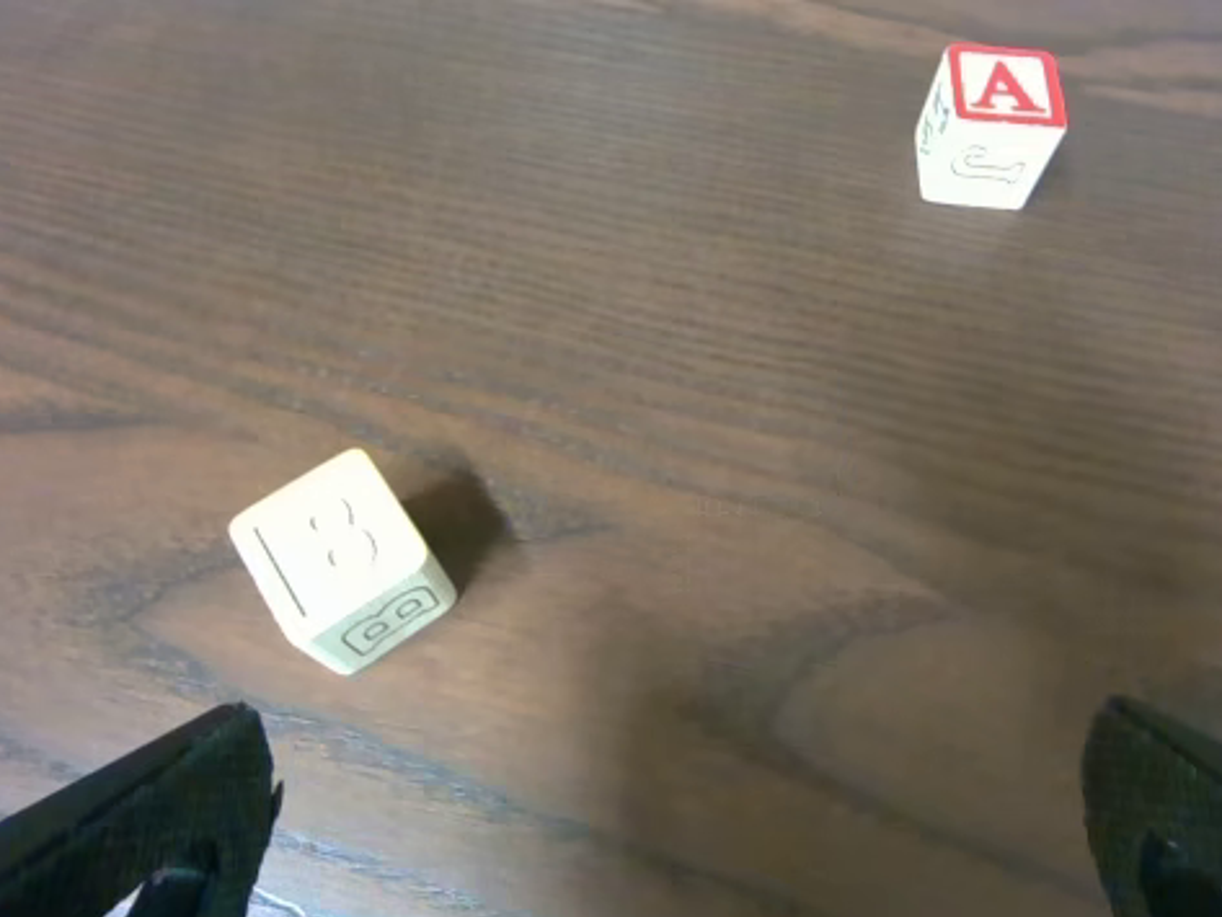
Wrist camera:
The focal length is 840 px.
Question: Does the block at <352, 582> measure less than 7 cm from side to side? Return a boolean.
Answer: True

Question: How far back from the lens is the block at <352, 582>? Answer in cm. Round it.
Answer: 16 cm

